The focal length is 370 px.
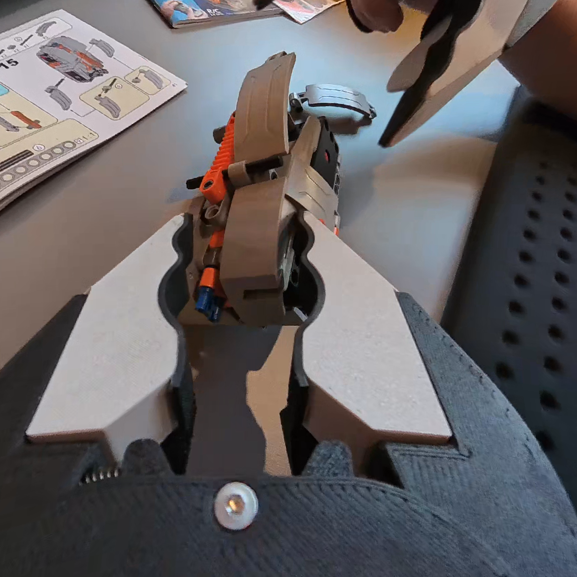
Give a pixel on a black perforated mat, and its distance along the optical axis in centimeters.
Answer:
[558,286], 24.5 centimeters

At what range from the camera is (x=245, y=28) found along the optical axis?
1.022 ft

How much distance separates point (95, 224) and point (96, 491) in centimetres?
17.2

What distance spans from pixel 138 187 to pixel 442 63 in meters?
0.169

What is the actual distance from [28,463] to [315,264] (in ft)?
0.251

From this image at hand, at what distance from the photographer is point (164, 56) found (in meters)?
0.264

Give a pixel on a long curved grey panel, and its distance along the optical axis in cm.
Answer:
(263, 106), 14.5 cm

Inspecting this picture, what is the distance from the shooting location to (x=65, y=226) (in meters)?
0.184

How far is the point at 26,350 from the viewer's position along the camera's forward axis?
74mm

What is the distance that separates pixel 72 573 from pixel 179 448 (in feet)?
0.393

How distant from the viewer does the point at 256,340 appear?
0.192 meters

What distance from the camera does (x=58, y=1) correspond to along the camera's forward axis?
25.6cm

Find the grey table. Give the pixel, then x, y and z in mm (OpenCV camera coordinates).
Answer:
(46, 286), at (-120, -2, 168)

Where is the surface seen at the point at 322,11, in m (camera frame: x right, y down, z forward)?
(0.034, -0.293, 0.361)

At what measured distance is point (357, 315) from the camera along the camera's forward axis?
0.295 feet

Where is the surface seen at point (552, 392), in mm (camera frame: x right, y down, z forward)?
(129, 49, 209)

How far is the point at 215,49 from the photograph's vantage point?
0.287 metres
